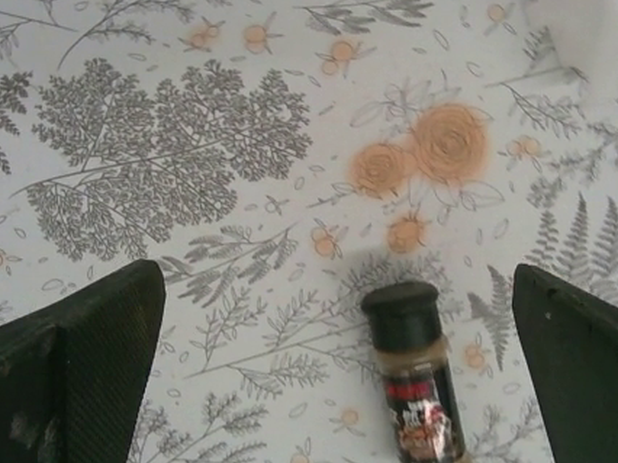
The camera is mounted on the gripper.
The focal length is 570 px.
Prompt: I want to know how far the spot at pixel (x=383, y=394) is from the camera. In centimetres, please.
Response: About 32.6 centimetres from the camera.

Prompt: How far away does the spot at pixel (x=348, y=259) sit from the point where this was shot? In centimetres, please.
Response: It's about 31.8 centimetres away.

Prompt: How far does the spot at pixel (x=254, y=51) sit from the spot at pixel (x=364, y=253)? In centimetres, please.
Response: Around 12.6 centimetres, point to point.

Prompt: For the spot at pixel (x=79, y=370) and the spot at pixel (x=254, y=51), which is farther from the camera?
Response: That would be the spot at pixel (x=254, y=51).

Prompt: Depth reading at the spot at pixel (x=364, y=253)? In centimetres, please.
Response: 31.8 centimetres or so.

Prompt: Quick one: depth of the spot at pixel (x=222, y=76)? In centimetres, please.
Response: 30.5 centimetres or so.

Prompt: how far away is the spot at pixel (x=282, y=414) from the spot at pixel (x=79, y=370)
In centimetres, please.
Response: It's about 23.9 centimetres.

